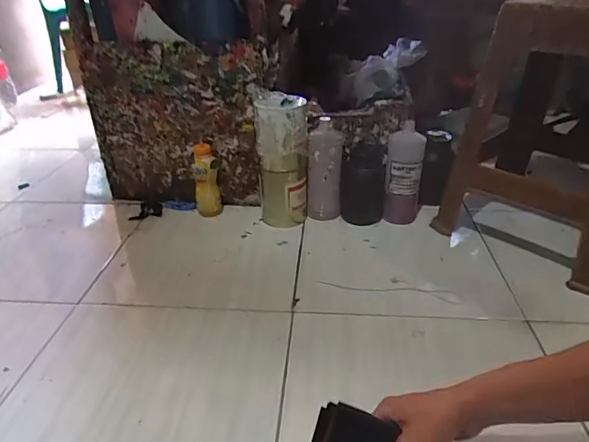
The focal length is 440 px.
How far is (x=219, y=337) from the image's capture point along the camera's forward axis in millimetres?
729

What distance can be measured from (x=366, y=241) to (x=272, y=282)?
0.240 meters

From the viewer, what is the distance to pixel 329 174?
39.45 inches

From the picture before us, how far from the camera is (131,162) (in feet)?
3.602

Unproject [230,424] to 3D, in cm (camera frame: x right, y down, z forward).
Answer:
(-9.2, 29.1, 63.4)

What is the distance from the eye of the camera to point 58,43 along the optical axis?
2.150 metres

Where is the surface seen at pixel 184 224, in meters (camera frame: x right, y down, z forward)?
(-0.262, 0.009, 1.061)

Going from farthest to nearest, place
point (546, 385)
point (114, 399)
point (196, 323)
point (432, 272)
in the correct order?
point (432, 272) > point (196, 323) > point (114, 399) > point (546, 385)

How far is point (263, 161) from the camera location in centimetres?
97.2

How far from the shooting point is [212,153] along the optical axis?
3.496 ft

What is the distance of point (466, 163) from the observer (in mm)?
949

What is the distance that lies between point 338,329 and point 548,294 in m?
0.395

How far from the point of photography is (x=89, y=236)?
1086 mm

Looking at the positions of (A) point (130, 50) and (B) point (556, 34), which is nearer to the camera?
(B) point (556, 34)

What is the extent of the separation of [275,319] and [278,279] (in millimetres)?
101

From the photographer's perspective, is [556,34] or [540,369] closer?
[540,369]

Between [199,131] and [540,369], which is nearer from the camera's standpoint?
[540,369]

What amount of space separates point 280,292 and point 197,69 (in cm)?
51.0

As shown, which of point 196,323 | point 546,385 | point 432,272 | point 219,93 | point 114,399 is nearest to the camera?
point 546,385

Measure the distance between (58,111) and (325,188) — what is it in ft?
5.491

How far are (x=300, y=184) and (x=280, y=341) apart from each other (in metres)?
0.387

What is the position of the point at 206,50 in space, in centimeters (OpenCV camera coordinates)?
(-19.1, -37.1, 96.4)

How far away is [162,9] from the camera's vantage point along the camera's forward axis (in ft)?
3.410
